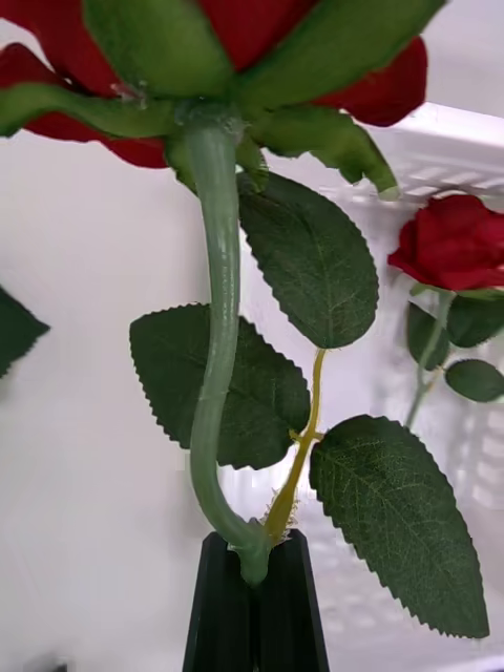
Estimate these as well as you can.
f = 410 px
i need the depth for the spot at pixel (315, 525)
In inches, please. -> 14.4in
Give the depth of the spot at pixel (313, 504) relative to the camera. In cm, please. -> 36.1cm
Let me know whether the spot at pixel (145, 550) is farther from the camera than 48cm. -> no
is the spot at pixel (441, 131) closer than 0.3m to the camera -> yes
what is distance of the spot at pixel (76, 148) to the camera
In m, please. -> 0.271m
